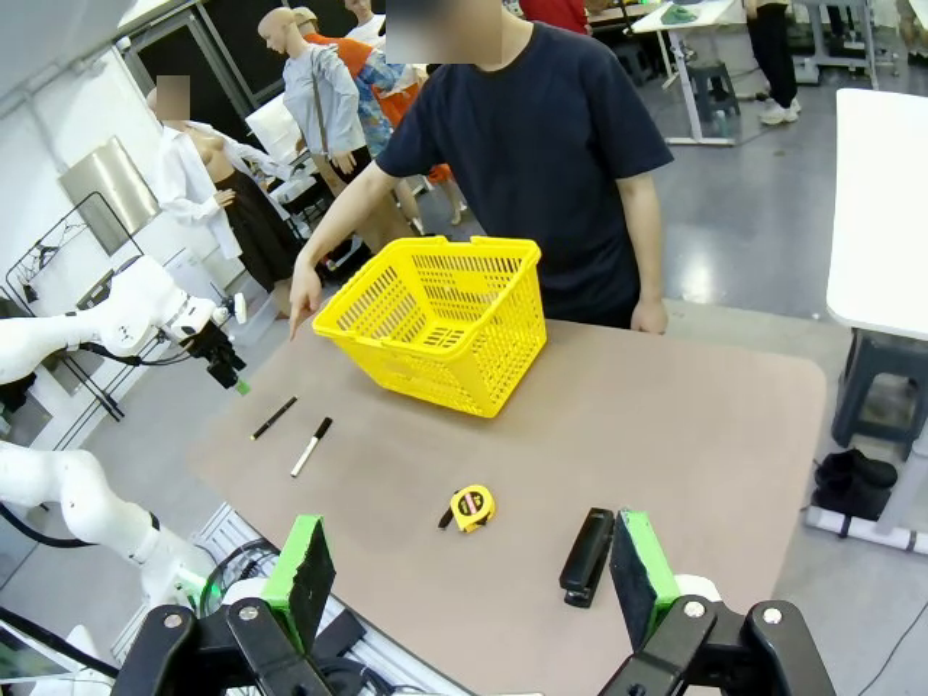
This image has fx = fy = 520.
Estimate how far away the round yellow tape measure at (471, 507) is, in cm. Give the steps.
Actual size: about 6.8 cm
Endpoints: (461, 529), (482, 486)
Size in the image = sqrt((482 - 461)^2 + (529 - 486)^2) = 48 px
Distance from the camera = focal length * actual size / size in the image = 520 * 6.8 / 48 = 73.7 cm
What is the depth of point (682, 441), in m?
0.663
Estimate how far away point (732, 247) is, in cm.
229.8
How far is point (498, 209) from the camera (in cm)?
98.6
